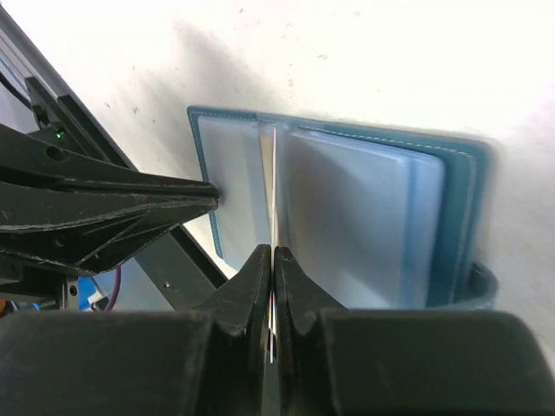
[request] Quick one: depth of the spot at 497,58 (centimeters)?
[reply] 9.0cm
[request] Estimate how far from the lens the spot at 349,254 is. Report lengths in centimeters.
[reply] 15.1cm
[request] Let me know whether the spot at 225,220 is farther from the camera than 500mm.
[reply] no
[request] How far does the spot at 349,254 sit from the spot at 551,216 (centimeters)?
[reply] 7.3cm
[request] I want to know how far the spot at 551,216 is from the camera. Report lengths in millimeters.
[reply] 97mm
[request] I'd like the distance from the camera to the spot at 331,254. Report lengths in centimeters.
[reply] 16.1cm
